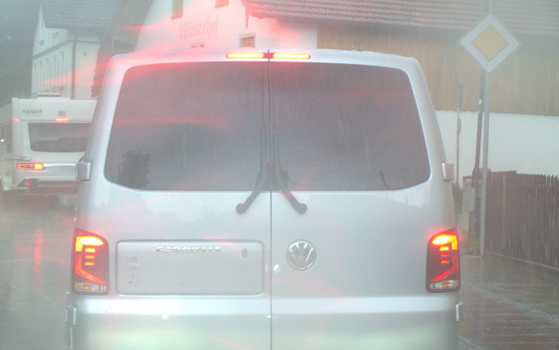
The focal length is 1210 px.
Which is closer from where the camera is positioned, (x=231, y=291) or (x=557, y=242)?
(x=231, y=291)

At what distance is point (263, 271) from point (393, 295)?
60 centimetres

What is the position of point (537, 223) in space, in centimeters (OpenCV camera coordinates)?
(307, 57, 1436)

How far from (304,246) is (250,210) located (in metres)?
0.28

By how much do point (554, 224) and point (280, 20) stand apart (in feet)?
63.0

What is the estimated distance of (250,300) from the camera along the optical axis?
5264 millimetres

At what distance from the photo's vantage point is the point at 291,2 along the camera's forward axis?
31.9 meters

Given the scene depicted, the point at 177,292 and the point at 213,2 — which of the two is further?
the point at 213,2

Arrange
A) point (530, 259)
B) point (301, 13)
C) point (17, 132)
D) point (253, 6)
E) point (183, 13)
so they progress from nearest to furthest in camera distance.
point (530, 259), point (17, 132), point (301, 13), point (253, 6), point (183, 13)

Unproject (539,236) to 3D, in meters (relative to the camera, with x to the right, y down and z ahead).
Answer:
(3.07, 0.72, 14.33)

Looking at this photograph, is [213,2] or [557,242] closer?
[557,242]

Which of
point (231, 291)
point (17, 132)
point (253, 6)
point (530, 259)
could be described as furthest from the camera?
point (253, 6)

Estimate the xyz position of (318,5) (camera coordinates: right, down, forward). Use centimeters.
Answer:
(105, -447, 3223)

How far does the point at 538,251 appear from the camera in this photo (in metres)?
14.4

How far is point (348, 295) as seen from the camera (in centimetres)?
531

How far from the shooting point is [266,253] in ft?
17.3

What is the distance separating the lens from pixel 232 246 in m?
5.26

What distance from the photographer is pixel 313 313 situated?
5.27m

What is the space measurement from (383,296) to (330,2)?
1089 inches

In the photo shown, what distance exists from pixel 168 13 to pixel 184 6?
1448 millimetres

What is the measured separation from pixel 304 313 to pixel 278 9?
26.6 metres

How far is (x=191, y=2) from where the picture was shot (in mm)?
38845

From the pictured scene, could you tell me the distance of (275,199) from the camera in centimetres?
526
